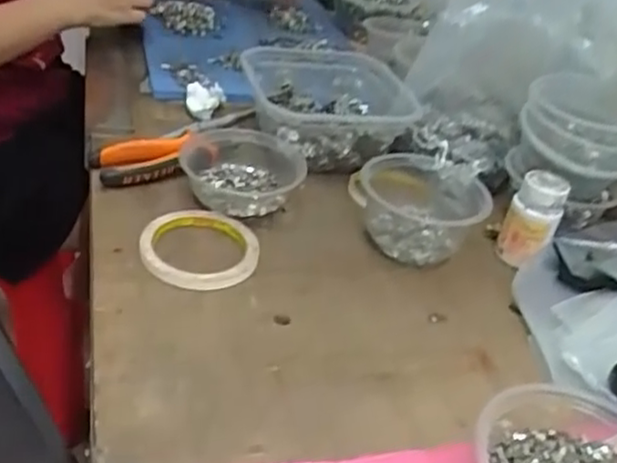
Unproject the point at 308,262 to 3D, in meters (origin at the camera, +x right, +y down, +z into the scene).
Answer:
(0.000, 0.026, 0.593)

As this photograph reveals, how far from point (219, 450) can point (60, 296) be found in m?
0.929

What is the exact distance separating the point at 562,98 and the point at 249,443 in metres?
0.437

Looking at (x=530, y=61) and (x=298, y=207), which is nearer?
(x=298, y=207)

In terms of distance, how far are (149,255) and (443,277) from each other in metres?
0.251

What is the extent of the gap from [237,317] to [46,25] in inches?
19.72

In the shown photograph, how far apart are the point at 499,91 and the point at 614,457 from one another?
0.468 meters

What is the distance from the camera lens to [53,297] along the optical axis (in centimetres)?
125.6

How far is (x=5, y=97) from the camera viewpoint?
882 millimetres

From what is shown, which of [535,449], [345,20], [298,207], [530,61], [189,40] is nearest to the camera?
[535,449]

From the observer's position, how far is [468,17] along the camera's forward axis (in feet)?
2.297

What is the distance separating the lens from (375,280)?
0.586 m

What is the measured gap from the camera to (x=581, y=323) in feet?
1.854

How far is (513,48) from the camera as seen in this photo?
0.725 metres

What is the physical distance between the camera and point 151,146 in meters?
0.662

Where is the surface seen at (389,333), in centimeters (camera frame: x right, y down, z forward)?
(6.2, 7.8, 52.6)

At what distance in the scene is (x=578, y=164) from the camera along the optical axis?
62.9cm

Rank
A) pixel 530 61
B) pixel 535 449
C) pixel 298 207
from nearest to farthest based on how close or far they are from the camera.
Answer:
pixel 535 449 < pixel 298 207 < pixel 530 61

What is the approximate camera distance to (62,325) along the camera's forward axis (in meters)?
1.297

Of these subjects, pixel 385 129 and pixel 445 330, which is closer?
pixel 445 330

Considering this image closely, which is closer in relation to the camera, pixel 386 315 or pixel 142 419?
pixel 142 419

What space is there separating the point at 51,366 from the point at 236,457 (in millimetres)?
1044

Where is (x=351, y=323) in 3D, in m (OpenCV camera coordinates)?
(0.033, 0.071, 0.531)
